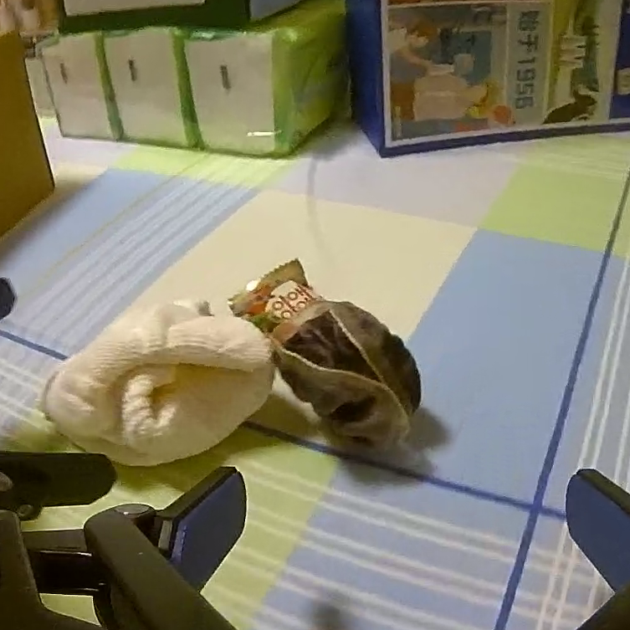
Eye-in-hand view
The dark sock at pixel (353, 373) is approximately 5 cm in width.
In the real scene, the dark sock at pixel (353, 373) and the white sock at pixel (165, 390) are separated by 7 cm, point to point.
